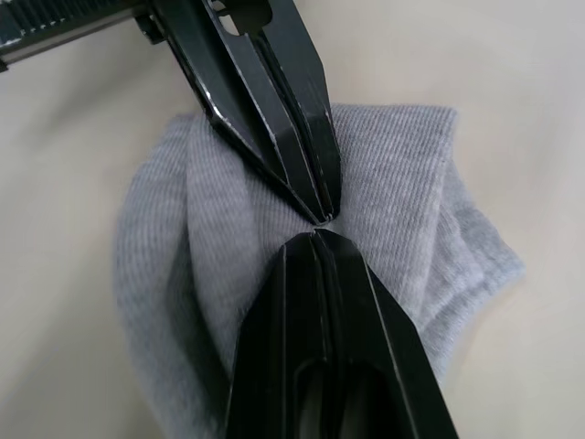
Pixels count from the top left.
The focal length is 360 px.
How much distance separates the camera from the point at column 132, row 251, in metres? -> 0.077 metres.
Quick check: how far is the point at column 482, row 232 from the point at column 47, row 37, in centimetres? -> 12.2 centimetres.
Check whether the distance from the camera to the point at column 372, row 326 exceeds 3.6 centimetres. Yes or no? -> Yes.
